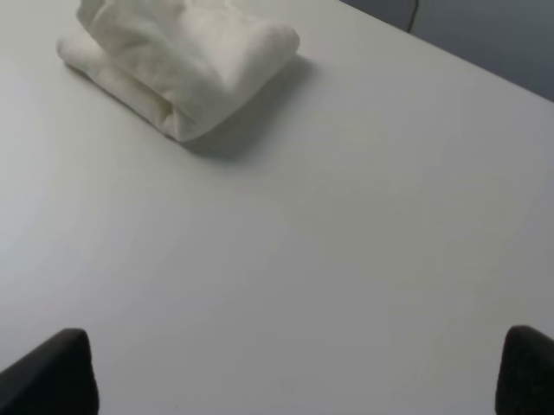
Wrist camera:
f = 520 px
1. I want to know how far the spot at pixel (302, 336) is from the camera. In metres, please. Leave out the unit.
0.423
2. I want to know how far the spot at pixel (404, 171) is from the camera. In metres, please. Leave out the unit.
0.526
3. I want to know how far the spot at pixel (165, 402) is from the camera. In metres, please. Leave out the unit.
0.389
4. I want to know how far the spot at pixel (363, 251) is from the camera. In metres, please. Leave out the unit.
0.472
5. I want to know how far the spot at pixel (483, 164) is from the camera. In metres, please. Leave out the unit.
0.538
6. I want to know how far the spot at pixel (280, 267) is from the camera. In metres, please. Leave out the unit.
0.456
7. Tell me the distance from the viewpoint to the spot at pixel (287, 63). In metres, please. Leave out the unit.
0.599
